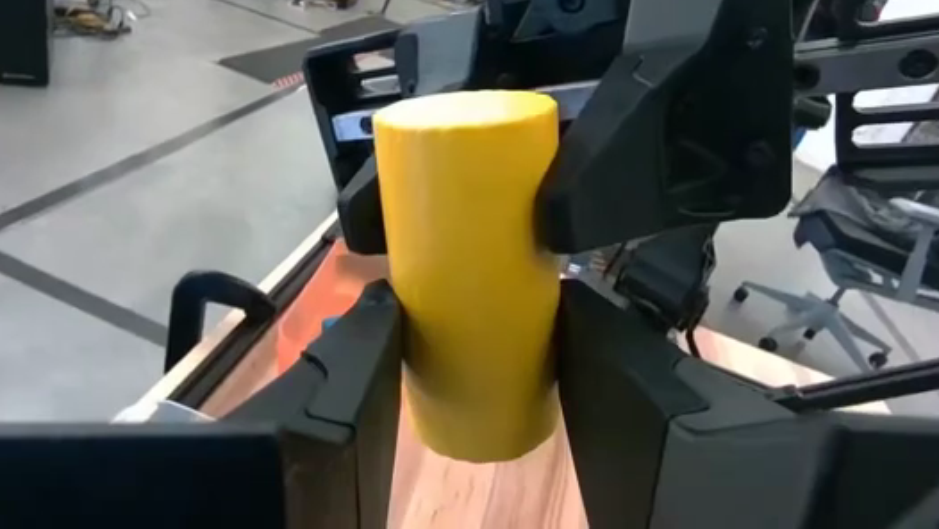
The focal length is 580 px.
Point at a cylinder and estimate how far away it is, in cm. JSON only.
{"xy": [466, 142], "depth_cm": 8.1}
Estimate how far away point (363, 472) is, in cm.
7.2
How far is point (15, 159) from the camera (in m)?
2.305
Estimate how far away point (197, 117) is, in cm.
305.6
